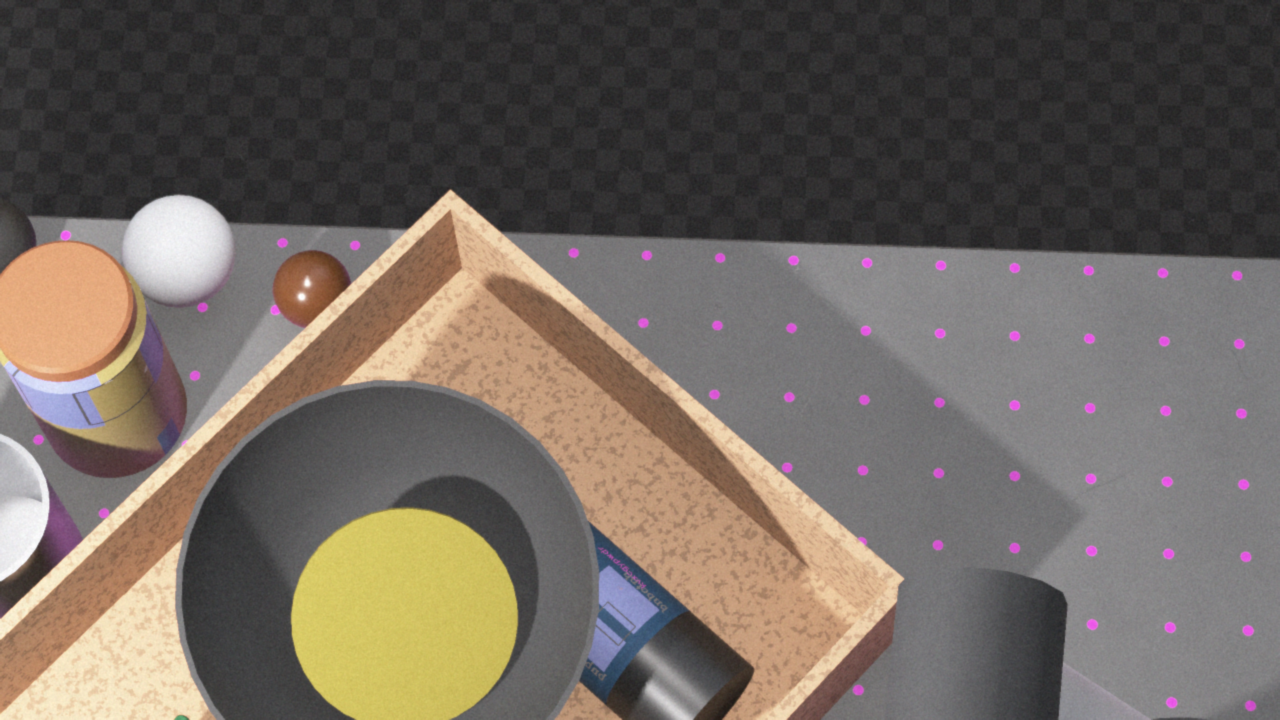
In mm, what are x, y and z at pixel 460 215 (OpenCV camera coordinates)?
(-88, -71, 1437)

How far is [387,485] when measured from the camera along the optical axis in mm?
1391

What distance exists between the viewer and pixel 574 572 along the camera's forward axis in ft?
4.427

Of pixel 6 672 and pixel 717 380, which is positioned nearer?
pixel 6 672

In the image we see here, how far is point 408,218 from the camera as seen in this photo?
241.3 centimetres

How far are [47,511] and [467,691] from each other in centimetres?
21.3

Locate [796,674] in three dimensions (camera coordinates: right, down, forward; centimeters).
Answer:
(7.6, 15.2, 142.1)

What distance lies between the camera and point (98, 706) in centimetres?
142.3

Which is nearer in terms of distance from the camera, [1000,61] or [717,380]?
[717,380]

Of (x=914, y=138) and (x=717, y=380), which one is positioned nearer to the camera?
(x=717, y=380)

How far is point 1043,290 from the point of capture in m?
1.497

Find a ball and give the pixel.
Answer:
(308, 285)

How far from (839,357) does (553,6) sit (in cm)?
105.7

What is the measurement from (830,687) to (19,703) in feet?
1.291

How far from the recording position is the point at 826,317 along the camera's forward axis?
1494mm

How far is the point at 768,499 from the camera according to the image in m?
1.403

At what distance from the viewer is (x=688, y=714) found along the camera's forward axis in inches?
53.36

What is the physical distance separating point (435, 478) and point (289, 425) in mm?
80
